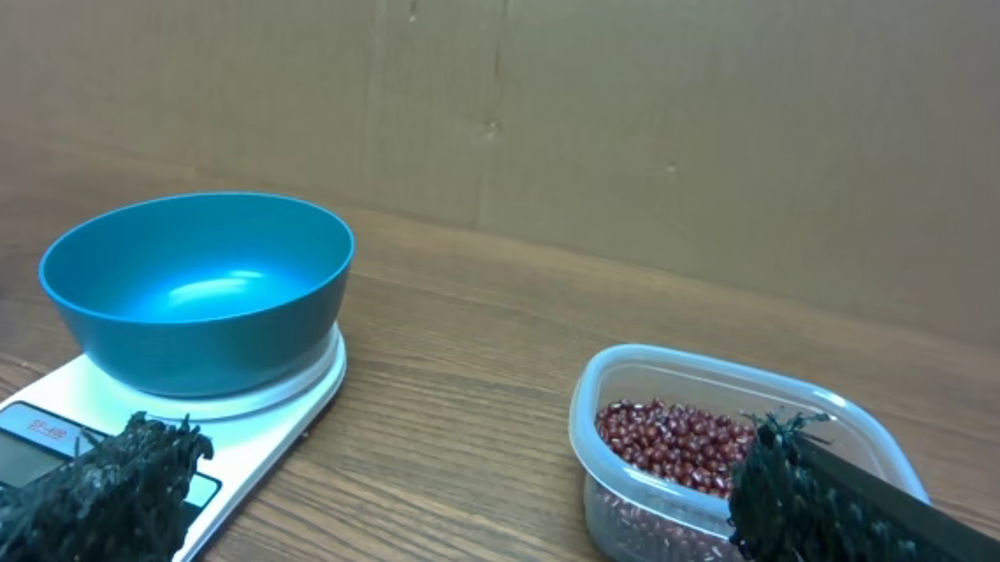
Right or left: which way to slide the gripper toward the bowl located at <192, 281>?
To line up with the bowl located at <192, 281>, the gripper must shift left.

Is the white scale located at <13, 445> left or right of the gripper, and by how much?
The lateral offset of the white scale from the gripper fingertips is 237mm left.

